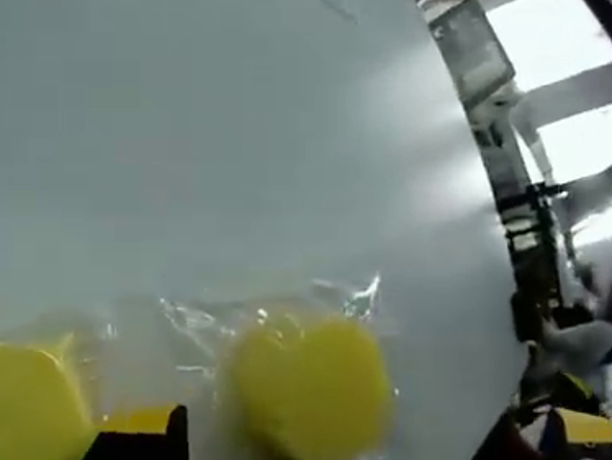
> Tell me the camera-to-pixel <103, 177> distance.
0.140 meters or so.
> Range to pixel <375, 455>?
It's roughly 0.203 meters from the lens.
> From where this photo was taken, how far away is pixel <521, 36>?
Roughly 3.342 meters.
